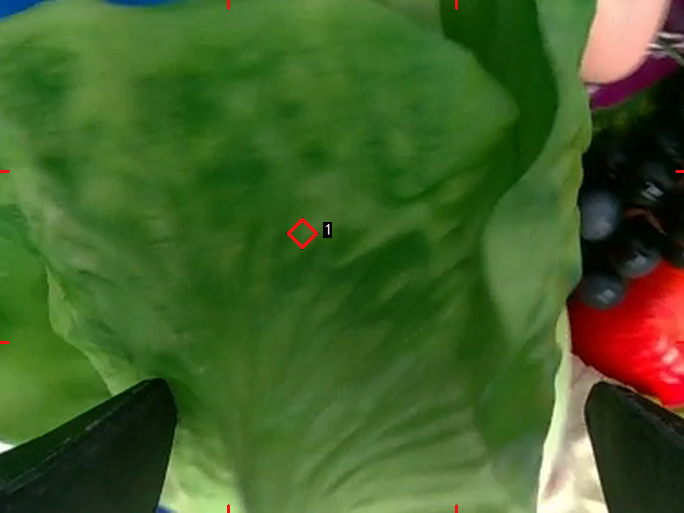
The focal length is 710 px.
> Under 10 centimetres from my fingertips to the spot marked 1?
Yes
